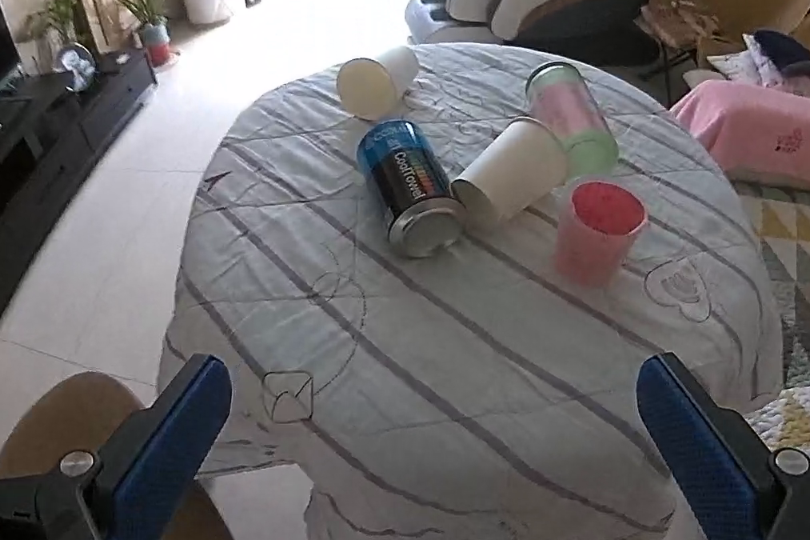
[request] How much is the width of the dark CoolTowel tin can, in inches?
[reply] 2.1 inches
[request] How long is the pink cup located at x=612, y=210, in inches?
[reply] 3.3 inches
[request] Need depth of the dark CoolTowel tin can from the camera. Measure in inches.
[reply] 15.3 inches
